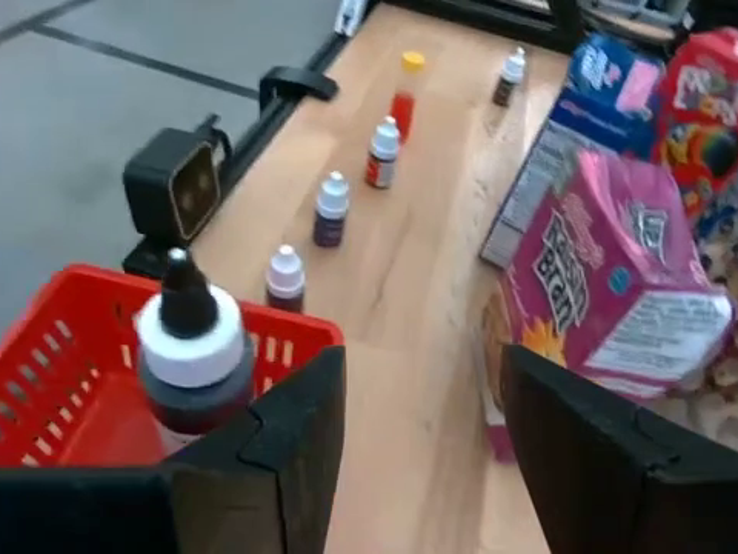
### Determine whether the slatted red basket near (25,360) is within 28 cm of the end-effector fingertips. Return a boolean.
true

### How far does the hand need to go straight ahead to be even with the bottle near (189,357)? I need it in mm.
20

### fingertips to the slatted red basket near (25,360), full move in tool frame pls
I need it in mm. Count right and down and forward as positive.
[-133, 32, 56]

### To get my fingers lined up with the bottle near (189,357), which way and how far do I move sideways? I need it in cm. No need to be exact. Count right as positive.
-6

